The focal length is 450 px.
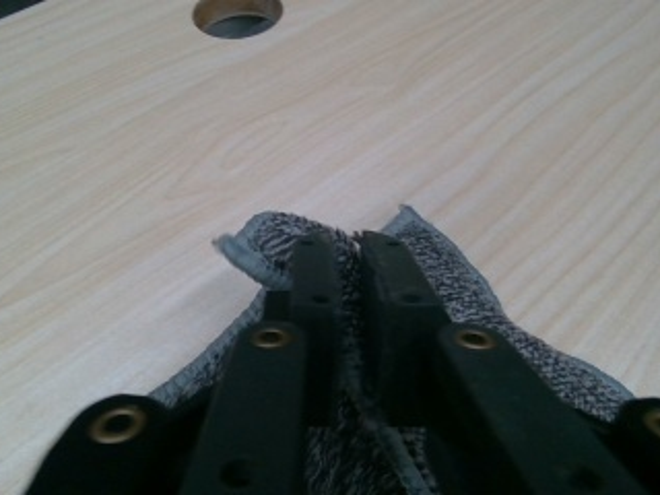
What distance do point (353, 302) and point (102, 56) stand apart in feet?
0.675

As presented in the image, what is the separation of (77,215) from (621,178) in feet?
0.721

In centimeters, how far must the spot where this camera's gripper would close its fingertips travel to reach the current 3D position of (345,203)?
6.9

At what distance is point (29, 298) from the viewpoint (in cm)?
15.3

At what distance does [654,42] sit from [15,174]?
0.311 meters

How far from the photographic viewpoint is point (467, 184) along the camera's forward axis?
184 mm

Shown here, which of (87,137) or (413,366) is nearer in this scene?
(413,366)

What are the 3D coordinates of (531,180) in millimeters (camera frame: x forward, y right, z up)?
(186, 82, 27)

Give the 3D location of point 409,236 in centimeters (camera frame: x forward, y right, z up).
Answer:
(16.4, 2.9, 0.4)

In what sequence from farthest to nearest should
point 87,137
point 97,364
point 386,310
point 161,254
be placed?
point 87,137 → point 161,254 → point 97,364 → point 386,310

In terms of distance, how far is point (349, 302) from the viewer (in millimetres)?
98

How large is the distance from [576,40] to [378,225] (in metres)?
0.157

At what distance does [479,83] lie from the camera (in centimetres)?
21.5

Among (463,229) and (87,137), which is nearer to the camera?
(463,229)

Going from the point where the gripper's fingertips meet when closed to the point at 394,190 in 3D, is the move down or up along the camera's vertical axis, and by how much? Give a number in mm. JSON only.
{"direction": "up", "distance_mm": 30}

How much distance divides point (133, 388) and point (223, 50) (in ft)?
0.558

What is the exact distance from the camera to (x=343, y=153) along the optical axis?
0.626 ft

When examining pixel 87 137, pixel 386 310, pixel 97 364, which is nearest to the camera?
pixel 386 310

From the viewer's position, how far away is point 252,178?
0.183m

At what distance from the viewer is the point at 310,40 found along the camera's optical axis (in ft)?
0.757

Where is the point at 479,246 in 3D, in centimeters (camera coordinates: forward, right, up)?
(16.9, 5.5, 0.0)

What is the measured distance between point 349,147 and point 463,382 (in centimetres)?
14.3

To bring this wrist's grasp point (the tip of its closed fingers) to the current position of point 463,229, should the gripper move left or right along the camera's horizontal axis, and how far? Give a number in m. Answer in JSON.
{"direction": "right", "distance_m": 0.046}

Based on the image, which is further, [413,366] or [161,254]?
[161,254]

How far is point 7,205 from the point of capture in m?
0.174

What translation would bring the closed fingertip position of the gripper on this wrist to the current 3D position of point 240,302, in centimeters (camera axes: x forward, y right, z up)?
(4.1, -3.5, -1.2)

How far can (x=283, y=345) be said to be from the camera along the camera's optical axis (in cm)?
7.0
